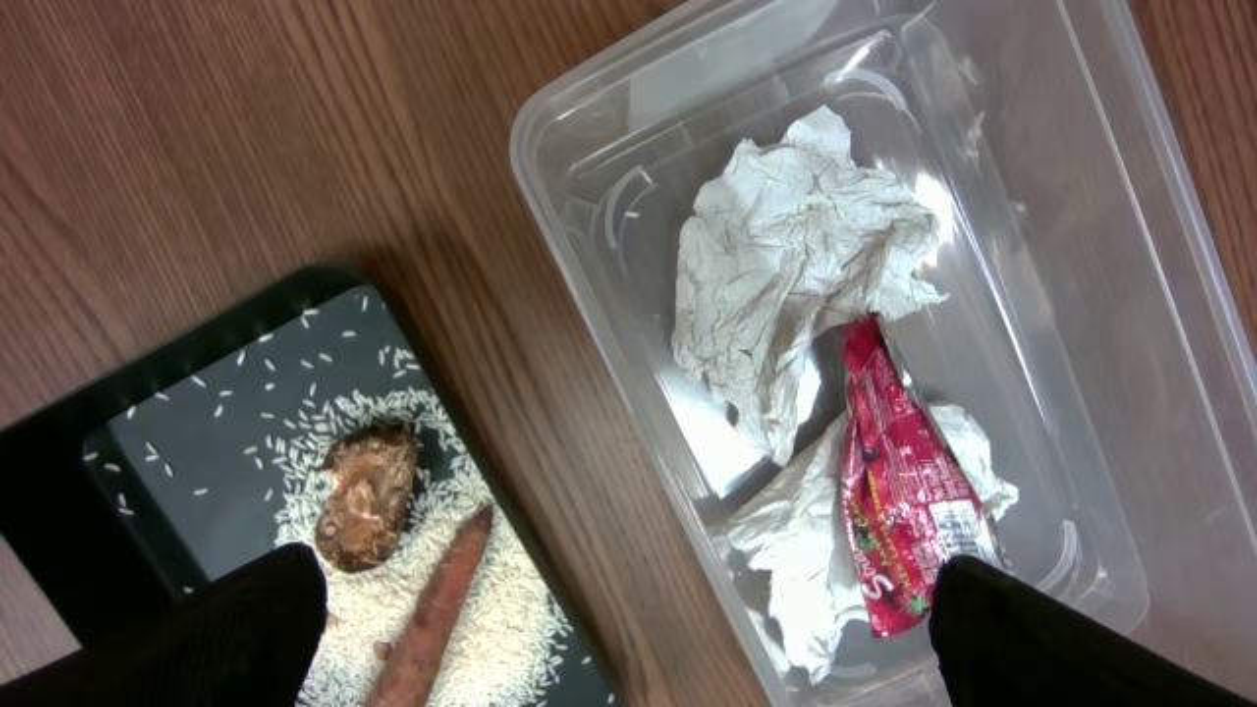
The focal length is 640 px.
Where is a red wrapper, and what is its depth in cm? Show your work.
Position in the image: (914, 513)
Endpoints: (840, 486), (953, 458)
Size in the image = √((953 − 840)² + (486 − 458)²) = 116 px
Real size ≈ 4.8 cm
Distance = focal length × real size / size in the image = 640 × 4.8 / 116 = 26.5 cm
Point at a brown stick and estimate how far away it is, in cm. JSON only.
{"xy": [407, 676], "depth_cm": 28.7}
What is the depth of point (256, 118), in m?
0.283
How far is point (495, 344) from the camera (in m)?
0.299
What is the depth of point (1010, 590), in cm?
7.9
